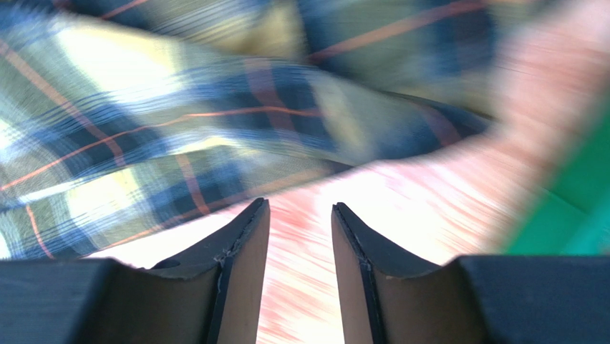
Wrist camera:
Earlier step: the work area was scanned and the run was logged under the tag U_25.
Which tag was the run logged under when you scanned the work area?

U_25

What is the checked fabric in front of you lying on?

a pale pinkish surface

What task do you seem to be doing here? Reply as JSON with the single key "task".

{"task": "handling a plaid cloth, perhaps to pick it up or fold it"}

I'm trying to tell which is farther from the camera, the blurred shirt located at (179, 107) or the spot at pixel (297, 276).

The spot at pixel (297, 276)

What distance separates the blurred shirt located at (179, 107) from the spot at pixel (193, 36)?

0.048 m

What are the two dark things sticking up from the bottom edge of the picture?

They are the black fingers of your gripper.

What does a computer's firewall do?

filters network traffic

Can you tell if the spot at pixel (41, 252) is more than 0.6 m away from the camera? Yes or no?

No

